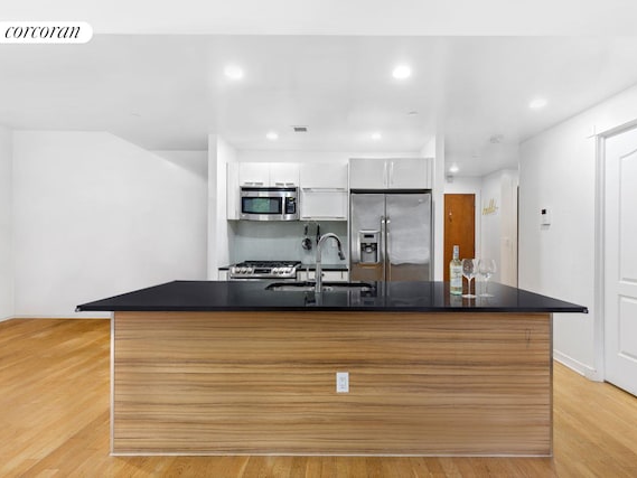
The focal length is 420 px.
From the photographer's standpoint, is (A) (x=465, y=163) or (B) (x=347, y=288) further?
(A) (x=465, y=163)

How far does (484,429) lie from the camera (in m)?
2.20

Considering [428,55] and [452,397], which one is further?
[428,55]

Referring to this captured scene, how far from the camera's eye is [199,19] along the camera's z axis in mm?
2635

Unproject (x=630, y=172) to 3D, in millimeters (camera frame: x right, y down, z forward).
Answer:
(2446, -517, 3209)

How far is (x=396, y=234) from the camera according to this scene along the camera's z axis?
15.9 feet

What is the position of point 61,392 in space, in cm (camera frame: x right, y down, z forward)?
(-194, 116, 321)

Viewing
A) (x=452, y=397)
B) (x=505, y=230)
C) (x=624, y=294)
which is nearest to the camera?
(x=452, y=397)

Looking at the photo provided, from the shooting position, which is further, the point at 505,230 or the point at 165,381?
the point at 505,230

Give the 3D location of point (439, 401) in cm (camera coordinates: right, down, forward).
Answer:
(64, 86, 221)

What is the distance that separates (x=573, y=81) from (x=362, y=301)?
244cm

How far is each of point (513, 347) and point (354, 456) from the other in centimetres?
102

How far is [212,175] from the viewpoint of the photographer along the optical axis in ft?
16.4

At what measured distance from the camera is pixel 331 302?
7.16 feet

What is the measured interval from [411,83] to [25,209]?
5.46m

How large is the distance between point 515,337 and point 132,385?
6.72 ft

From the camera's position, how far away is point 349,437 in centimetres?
223

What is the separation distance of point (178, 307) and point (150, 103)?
8.48ft

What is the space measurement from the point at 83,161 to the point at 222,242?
8.07 ft

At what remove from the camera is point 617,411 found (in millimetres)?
2844

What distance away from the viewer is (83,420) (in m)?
2.72

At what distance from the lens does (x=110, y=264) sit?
5.93m

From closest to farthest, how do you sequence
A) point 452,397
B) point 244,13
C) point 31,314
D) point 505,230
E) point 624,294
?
point 452,397 → point 244,13 → point 624,294 → point 31,314 → point 505,230
